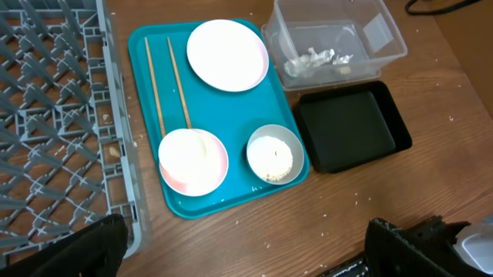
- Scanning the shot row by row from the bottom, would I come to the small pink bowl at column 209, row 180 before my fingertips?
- No.
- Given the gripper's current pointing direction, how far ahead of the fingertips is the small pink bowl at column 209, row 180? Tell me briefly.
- Approximately 29.4 cm.
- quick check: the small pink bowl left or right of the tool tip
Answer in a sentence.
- That's left.
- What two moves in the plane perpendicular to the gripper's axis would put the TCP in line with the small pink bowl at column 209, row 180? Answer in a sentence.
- The gripper should go 6.6 cm left and 18.8 cm down.
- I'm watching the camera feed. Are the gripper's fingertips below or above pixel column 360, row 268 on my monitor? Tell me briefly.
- In the camera image, the gripper's fingertips are above pixel column 360, row 268.
